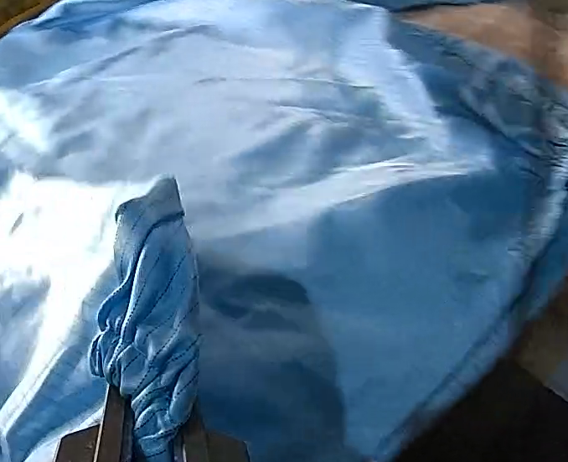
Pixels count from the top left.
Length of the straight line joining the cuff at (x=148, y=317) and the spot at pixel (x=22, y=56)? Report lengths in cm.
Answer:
Roughly 49.4 cm.
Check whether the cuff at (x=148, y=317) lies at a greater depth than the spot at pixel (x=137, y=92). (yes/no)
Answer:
No.
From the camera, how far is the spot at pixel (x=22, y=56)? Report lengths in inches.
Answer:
Roughly 18.9 in.
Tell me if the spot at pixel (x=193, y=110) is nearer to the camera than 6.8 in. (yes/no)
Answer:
No.
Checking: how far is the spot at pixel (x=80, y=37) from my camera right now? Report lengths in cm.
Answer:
Roughly 49.8 cm.
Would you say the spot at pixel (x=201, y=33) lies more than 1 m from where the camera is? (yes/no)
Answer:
No.
